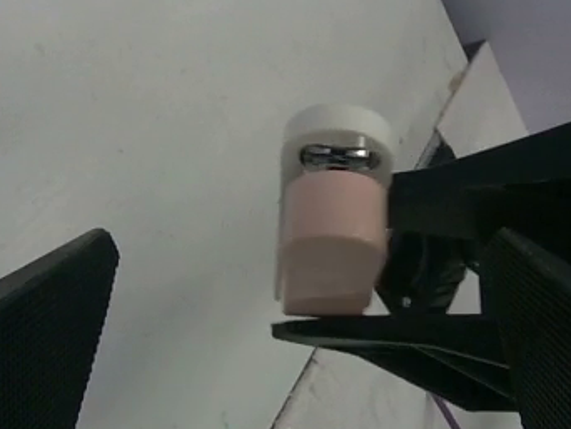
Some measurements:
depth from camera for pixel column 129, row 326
Pixel column 129, row 326 sits 362 mm from the camera.
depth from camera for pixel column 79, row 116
Pixel column 79, row 116 sits 351 mm from the camera.
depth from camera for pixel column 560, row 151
Pixel column 560, row 151 sits 169 mm from the camera.
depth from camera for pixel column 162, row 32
Pixel column 162, row 32 sits 399 mm from the camera.
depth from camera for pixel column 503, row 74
Pixel column 503, row 74 sits 774 mm from the camera.
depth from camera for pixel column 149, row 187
Pixel column 149, row 187 sits 380 mm from the camera.
